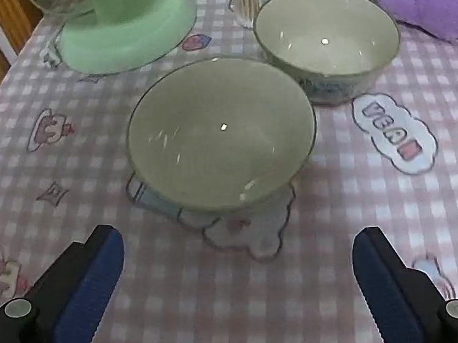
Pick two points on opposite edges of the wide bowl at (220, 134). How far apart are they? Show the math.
Physical size: about 12.6 cm
Edge pixels: (126, 136), (314, 136)
Size in the image = 314 - 126 = 188 px
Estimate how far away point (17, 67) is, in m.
0.417
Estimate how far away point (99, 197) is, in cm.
30.2
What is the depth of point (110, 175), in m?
0.314
